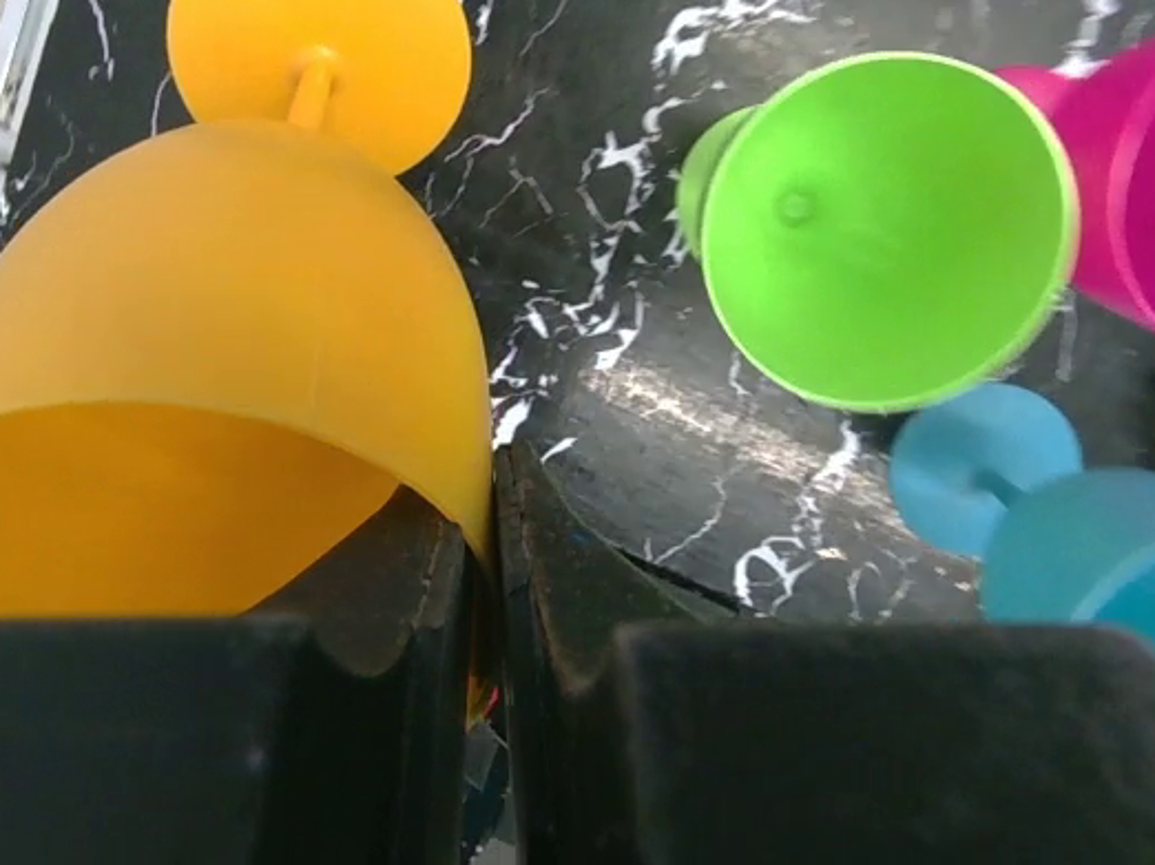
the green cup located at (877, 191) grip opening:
8 centimetres
